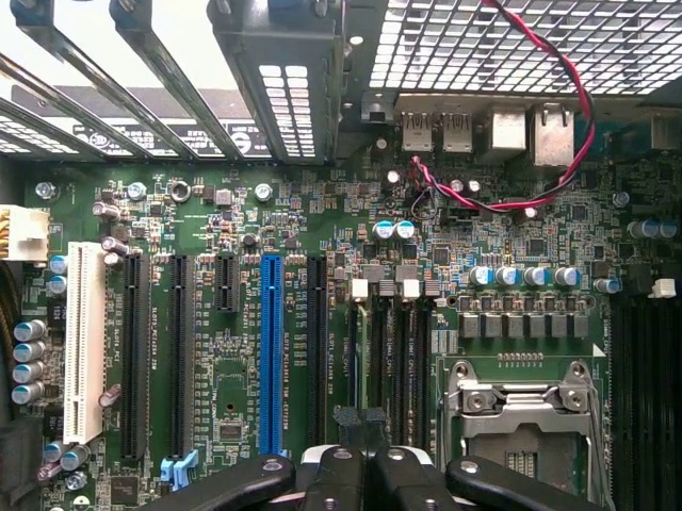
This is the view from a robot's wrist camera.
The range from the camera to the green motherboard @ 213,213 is 196 mm.
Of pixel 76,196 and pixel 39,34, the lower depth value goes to pixel 39,34.
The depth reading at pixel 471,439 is 193 mm.
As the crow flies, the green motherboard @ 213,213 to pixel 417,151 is 97 mm.
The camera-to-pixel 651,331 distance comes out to 197 mm.
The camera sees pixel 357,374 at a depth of 191 mm.
